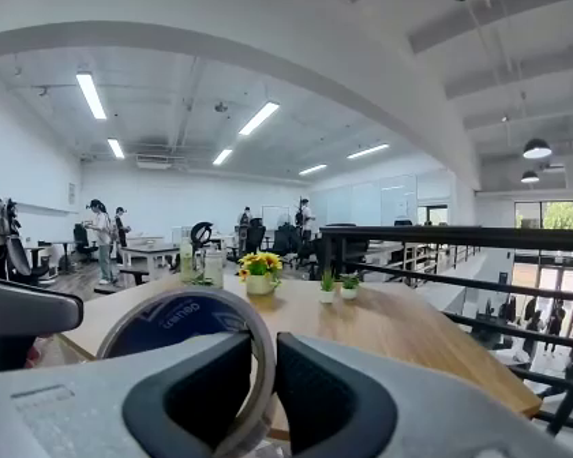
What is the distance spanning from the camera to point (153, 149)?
4.71 m

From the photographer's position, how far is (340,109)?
12.887 feet

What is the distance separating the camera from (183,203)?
4906 mm

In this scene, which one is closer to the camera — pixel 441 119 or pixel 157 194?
pixel 441 119

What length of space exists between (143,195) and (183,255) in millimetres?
4959

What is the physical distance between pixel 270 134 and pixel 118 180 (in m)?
4.19

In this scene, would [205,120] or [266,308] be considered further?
[205,120]

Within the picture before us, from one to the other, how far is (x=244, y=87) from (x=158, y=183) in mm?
3282

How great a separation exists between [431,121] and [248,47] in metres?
2.88

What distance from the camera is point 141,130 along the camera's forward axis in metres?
3.95

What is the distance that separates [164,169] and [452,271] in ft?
23.07

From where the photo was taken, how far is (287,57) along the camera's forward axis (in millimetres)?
1185

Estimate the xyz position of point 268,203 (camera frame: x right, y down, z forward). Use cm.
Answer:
(-51.4, -71.3, 574.8)

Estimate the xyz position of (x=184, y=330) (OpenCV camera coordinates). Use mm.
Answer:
(-64, 65, 114)

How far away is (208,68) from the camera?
102.49 inches

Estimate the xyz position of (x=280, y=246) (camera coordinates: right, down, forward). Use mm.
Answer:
(-139, 392, 4714)

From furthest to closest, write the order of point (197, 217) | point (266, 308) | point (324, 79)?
1. point (197, 217)
2. point (324, 79)
3. point (266, 308)

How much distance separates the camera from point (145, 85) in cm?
254.9

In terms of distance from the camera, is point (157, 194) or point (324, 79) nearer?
point (324, 79)

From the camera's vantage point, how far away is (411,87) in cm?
224.8

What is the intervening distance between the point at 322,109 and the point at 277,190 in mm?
2553

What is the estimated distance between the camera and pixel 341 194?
5571 mm

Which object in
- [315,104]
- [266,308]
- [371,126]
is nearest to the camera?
[266,308]
